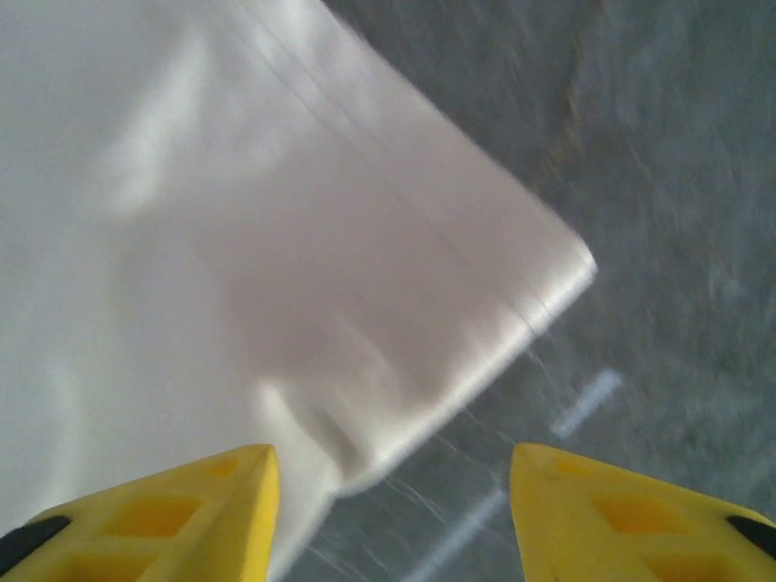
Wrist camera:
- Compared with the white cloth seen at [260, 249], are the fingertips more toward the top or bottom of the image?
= bottom
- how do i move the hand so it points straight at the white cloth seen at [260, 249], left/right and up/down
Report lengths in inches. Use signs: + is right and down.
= (-1.5, -0.9)
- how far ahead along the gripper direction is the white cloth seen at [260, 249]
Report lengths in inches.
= 2.3
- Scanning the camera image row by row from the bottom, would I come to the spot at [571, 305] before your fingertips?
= no
